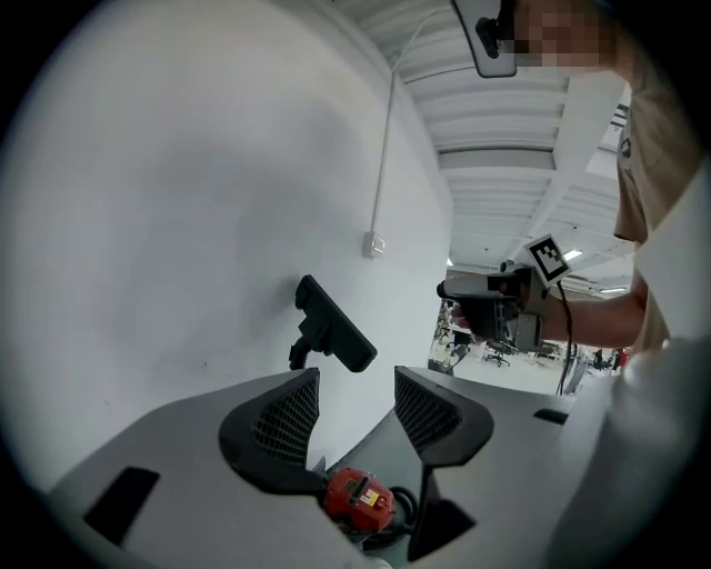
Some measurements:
(1) The spot at 503,277 closer than the spot at 319,360?
Solution: yes
(2) Where along the depth axis is the spot at 494,261, counting from the camera? (Unit: centimeters) Leave out the unit.
Solution: 432.5
(3) What's the z-distance of the spot at 484,360 from the camera? (Unit: centimeters) Leave out the unit.
Solution: 336.0
(4) What's the camera depth reading for the spot at 419,173? (Unit: centimeters) Leave out the unit.
Solution: 99.1
